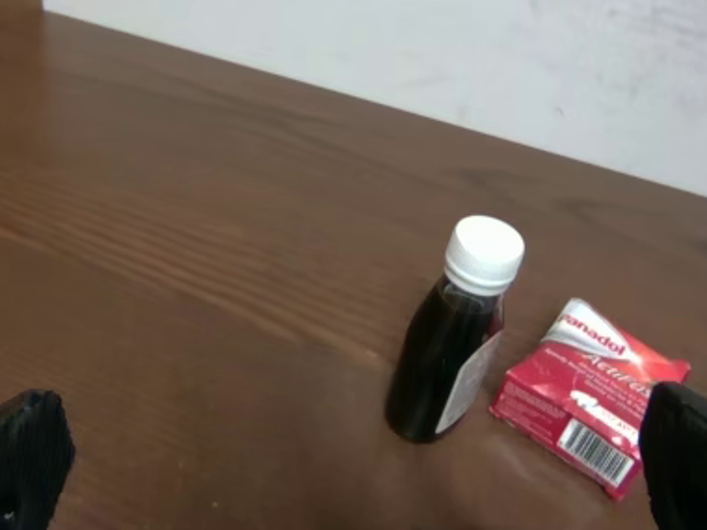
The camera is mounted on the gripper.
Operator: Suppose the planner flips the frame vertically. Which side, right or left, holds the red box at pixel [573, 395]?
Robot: right
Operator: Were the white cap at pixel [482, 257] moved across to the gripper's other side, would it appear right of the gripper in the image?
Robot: no
